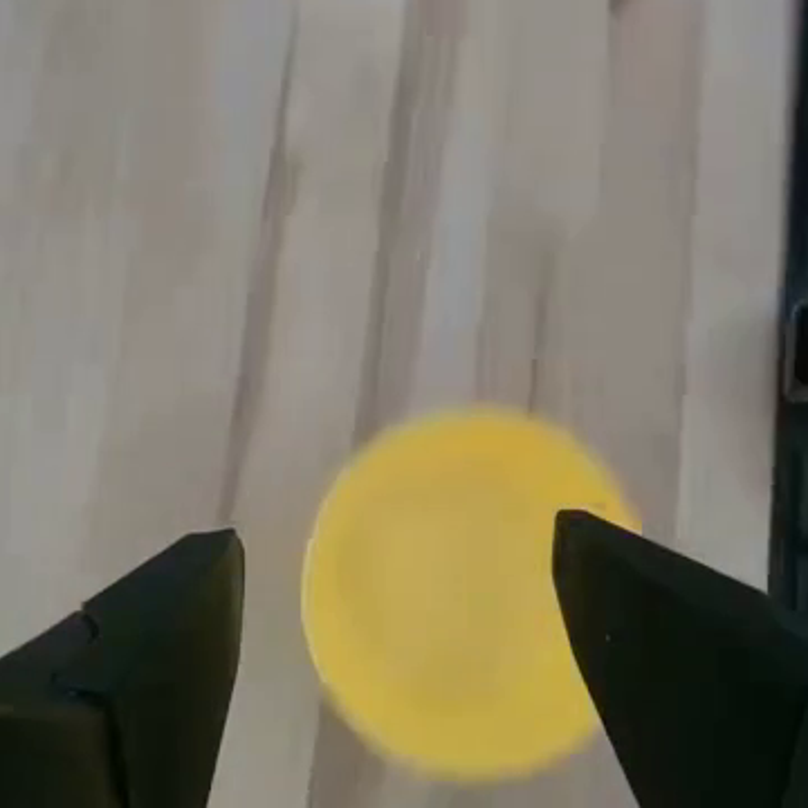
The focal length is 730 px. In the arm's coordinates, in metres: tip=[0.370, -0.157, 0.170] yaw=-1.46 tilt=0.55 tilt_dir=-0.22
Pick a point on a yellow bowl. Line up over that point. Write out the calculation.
Yellow bowl: pixel (441, 652)
Going straight down, the gripper lands at: (262, 539)
Gap right in the image ~ 0.067 m
Gap up in the image ~ -0.043 m
Image right, in the arm's axes = (cos(yaw), sin(yaw)) = (cos(-1.46), sin(-1.46)) = (0.111, -0.994)
Image up, in the arm's axes = (-sin(yaw), cos(yaw)) = (0.994, 0.111)
Move = gap right * image right + gap up * image up = 0.067 * (0.111, -0.994) + (-0.043) * (0.994, 0.111) = (-0.035, -0.071) m
New position = tip + move = (0.370, -0.157) + (-0.035, -0.071) = (0.335, -0.228) m
Length of the move = sqrt((-0.035)**2 + (-0.071)**2) = 0.079 m
Lined up to begin with (within 0.02 m)? 0.079 >= 0.02, so no
